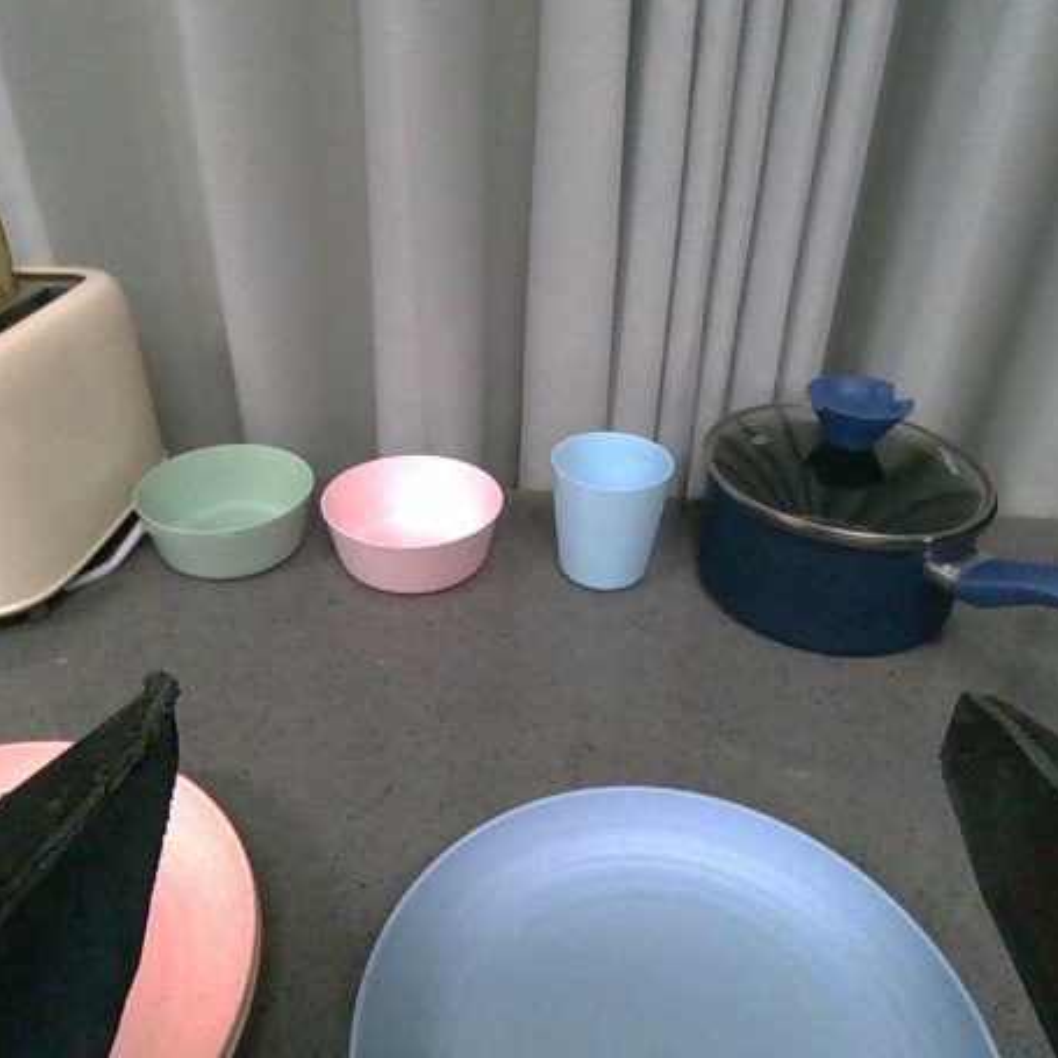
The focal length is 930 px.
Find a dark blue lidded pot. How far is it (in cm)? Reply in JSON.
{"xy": [847, 524], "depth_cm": 50.1}
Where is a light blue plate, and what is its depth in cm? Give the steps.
Location: (666, 933)
Opposite edges: (387, 921), (914, 921)
Apparent size = 914 - 387 = 527 px
Actual size ≈ 20.6 cm
Distance = focal length * actual size / apparent size = 930 * 20.6 / 527 = 36.4 cm
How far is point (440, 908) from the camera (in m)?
0.37
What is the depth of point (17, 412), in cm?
51.5
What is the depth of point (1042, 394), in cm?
65.4
